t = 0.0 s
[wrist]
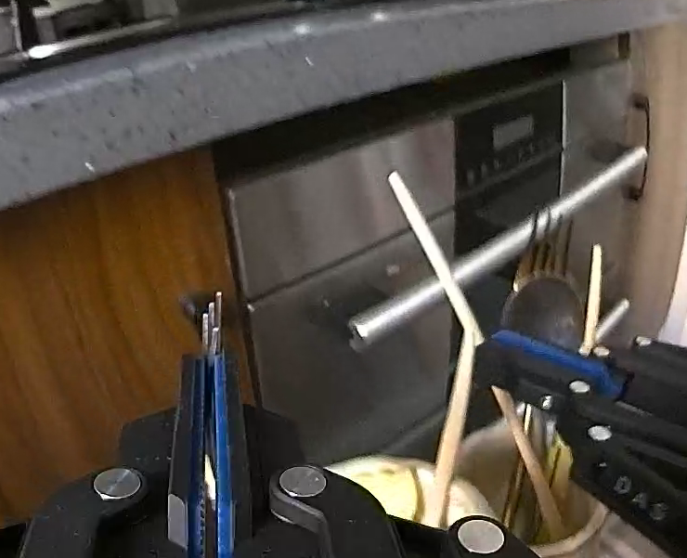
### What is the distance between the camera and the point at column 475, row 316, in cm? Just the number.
55.2

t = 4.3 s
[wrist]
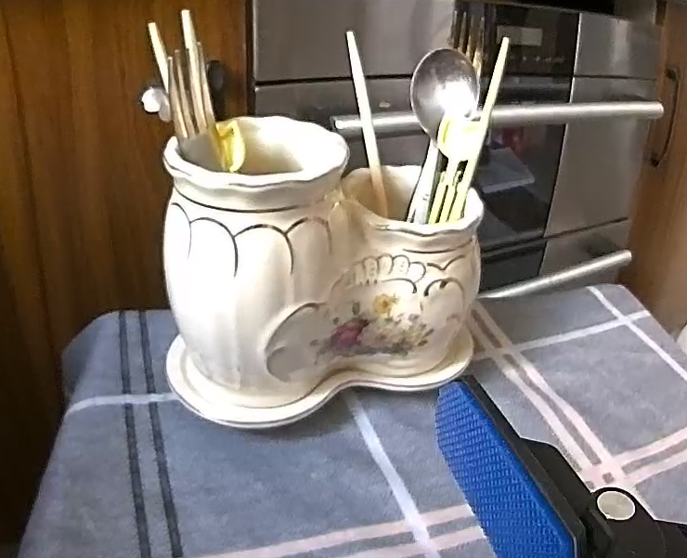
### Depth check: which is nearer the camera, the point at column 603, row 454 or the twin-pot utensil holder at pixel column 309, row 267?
twin-pot utensil holder at pixel column 309, row 267

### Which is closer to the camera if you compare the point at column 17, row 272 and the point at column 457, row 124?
point at column 457, row 124

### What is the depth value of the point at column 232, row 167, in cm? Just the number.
27.1

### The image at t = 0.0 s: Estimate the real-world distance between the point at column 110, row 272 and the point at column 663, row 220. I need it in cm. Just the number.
95.2

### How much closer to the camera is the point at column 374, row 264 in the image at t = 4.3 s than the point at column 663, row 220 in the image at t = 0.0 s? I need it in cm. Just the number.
63.3

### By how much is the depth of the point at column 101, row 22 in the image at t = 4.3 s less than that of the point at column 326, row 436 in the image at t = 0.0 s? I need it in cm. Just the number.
10.4

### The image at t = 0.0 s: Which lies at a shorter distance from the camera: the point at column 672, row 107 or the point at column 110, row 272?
point at column 110, row 272

